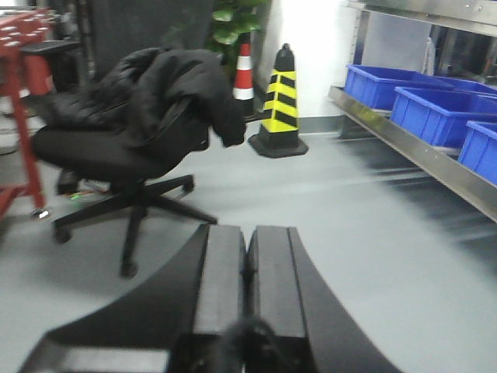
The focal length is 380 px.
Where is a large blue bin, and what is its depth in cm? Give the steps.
Location: (478, 151)
Edges: (477, 122), (477, 172)
Apparent span = 172 - 122 = 50 px
Real span ~ 18.0 cm
Distance from the camera = focal length * real span / apparent span = 380 * 18.0 / 50 = 136.8 cm
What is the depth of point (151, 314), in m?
0.075
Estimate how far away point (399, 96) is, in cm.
179.6
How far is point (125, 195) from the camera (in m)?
1.503
